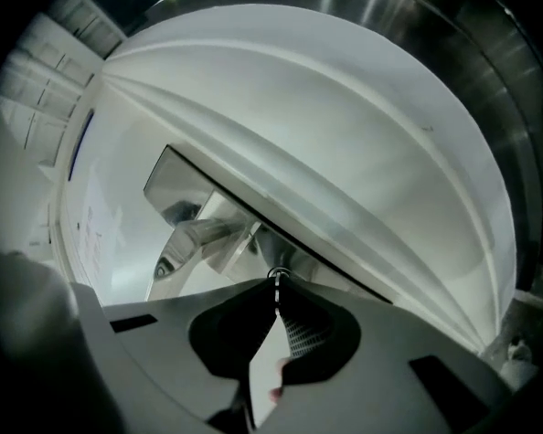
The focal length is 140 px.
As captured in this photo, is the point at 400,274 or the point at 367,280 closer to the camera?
the point at 400,274

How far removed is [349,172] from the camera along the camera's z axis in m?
0.080

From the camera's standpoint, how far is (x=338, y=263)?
114mm

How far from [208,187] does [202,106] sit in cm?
7.5

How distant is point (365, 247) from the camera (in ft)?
0.292

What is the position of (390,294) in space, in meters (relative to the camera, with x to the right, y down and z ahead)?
(0.123, 0.083, 0.105)

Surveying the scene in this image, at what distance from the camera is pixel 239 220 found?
0.382 ft

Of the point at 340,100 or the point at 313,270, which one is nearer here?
the point at 340,100

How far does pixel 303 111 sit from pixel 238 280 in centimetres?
14.9

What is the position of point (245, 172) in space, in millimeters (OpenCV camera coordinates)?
(-19, -32, 96)

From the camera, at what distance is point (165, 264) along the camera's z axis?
6.8cm

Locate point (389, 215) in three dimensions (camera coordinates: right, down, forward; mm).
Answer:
(83, -1, 78)

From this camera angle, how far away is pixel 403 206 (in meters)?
0.074

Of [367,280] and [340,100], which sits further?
[367,280]

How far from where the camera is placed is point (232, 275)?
124mm

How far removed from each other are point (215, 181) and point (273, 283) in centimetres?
10.9

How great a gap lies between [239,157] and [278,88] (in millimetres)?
60

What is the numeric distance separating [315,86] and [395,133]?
2.54 inches

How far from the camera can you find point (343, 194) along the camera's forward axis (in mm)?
85

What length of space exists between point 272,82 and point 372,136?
3.19 inches

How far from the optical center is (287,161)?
0.089 m
